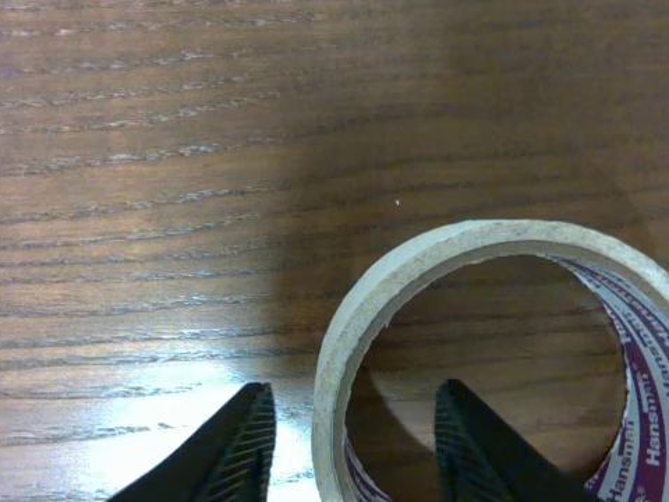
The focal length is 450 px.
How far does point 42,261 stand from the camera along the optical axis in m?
0.114

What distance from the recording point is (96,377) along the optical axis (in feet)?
0.381

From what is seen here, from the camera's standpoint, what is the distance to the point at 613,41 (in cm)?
11.2

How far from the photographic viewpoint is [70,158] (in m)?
0.112

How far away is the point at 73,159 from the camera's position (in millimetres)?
112

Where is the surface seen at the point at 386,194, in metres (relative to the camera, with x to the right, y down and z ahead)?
(0.013, -0.014, 0.114)

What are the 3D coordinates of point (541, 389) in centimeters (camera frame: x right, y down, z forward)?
(5.5, 3.7, 11.8)

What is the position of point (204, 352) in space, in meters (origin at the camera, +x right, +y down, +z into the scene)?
(-0.033, 0.026, 0.116)

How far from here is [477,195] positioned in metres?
0.114

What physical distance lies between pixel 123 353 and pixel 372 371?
0.208 ft

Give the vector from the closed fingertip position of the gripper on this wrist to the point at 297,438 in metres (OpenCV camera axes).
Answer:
(-0.013, 0.014, 0.023)

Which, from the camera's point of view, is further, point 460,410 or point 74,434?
point 74,434

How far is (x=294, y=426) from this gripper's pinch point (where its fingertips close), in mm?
29

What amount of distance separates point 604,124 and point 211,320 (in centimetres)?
11.3

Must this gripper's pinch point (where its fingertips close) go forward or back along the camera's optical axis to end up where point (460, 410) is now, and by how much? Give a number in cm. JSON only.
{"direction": "back", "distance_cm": 1.9}

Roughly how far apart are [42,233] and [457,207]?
103mm

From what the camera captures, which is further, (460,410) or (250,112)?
(250,112)

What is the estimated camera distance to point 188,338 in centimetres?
11.6

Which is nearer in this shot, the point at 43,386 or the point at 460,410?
the point at 460,410

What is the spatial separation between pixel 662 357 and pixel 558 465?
4.1cm

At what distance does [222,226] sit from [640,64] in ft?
0.377

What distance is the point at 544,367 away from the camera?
0.118m

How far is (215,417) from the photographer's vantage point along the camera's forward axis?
7.6cm

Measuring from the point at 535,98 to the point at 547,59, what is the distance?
1.0cm

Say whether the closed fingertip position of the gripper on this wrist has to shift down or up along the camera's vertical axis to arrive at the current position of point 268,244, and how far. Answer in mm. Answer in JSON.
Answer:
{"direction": "up", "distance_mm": 36}
